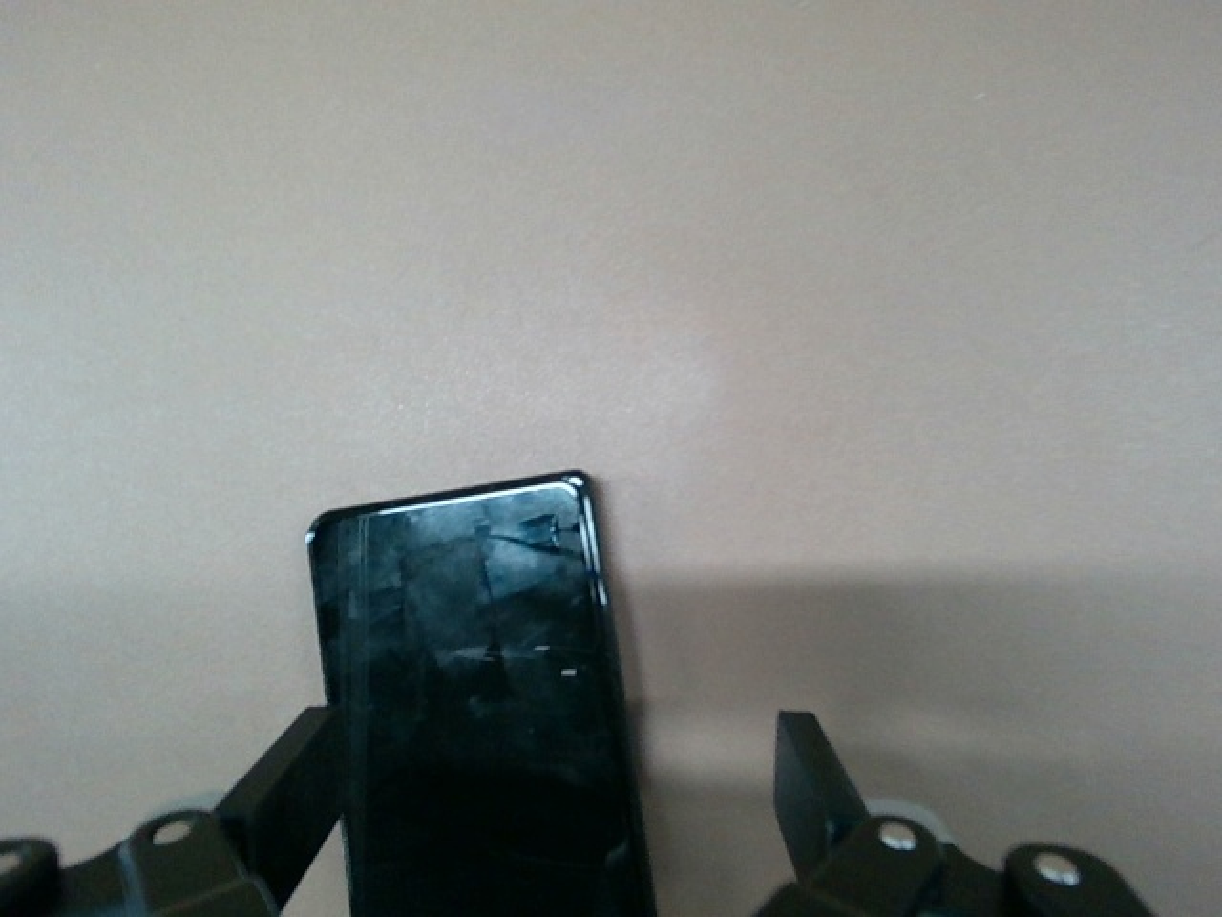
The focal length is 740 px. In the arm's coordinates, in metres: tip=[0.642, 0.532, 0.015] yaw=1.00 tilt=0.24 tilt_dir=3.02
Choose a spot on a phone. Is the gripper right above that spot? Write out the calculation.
Phone: at (468, 639)
Where the gripper would land: (574, 718)
Gap right in the image ≈ -0.025 m
Gap up in the image ≈ 0.018 m
Image right, in the arm's axes = (cos(yaw), sin(yaw)) = (cos(1.00), sin(1.00)) = (0.540, 0.841)
Image up, in the arm's axes = (-sin(yaw), cos(yaw)) = (-0.841, 0.540)
Move = gap right * image right + gap up * image up = -0.025 * (0.540, 0.841) + 0.018 * (-0.841, 0.540) = (-0.029, -0.011) m
Goal = tip + move = (0.642, 0.532) + (-0.029, -0.011) = (0.613, 0.521) m
Length of the move = sqrt((-0.029)^2 + (-0.011)^2) = 0.031 m
Lined up (within 0.02 m)? 0.031 >= 0.02, so no
